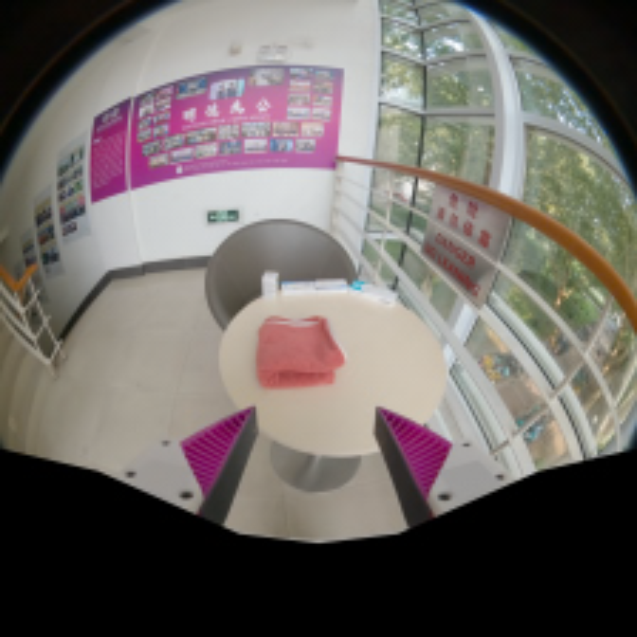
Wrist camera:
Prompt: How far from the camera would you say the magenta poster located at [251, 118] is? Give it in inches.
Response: 65.8

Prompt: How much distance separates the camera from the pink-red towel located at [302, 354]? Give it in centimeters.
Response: 52.3

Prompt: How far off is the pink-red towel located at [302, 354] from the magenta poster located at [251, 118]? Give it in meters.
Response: 2.318

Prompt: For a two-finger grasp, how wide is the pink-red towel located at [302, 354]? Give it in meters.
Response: 0.185

